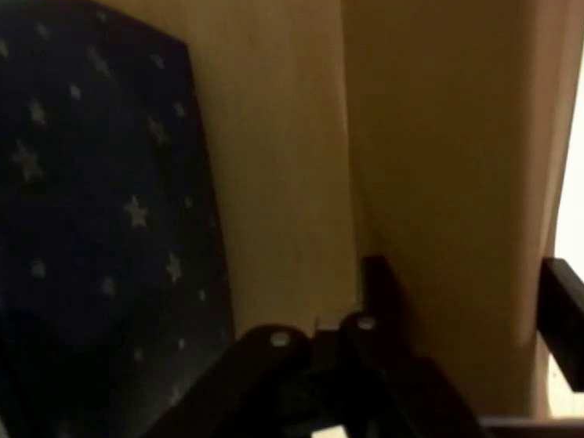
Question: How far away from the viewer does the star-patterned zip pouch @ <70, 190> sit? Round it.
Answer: around 13 cm

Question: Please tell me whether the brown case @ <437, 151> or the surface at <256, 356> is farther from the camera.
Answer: the brown case @ <437, 151>

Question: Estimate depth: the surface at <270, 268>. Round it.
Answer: around 22 cm

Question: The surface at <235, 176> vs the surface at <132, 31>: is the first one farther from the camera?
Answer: yes

